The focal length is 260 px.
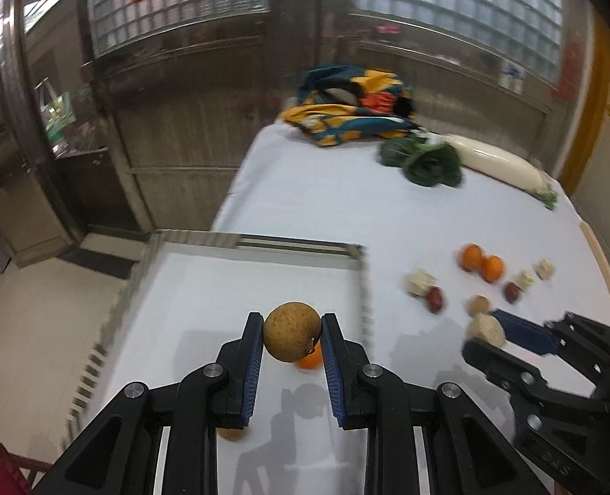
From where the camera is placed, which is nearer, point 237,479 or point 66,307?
point 237,479

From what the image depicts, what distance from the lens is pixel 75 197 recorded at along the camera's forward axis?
1.217m

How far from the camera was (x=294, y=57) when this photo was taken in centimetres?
54.7

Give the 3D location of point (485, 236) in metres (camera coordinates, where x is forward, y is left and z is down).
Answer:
(0.330, -0.272, -0.020)

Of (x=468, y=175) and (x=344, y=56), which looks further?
(x=344, y=56)

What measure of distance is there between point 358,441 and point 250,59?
2.584 ft

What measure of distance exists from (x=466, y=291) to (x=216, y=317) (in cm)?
27.3

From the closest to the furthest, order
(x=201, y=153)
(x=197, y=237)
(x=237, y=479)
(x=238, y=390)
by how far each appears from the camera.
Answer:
(x=238, y=390), (x=237, y=479), (x=197, y=237), (x=201, y=153)

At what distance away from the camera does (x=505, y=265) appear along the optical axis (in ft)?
0.954

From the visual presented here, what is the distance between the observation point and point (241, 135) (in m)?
0.747

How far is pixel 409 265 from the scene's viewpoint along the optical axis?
288 mm

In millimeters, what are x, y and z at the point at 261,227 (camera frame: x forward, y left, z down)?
(322, 53, -25)

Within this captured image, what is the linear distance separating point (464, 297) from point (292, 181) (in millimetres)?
292

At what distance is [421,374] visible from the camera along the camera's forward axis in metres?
0.198

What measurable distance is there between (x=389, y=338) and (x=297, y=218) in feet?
0.615

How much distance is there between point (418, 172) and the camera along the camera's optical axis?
1.374 feet

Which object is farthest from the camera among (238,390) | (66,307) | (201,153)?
(66,307)

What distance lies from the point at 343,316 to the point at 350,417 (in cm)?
17.7

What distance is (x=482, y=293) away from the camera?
10.24 inches

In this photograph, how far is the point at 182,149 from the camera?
802 mm

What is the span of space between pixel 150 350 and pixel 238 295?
103 mm

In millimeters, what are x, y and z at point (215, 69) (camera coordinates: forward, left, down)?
(586, 242, -506)

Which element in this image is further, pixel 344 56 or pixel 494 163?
pixel 344 56
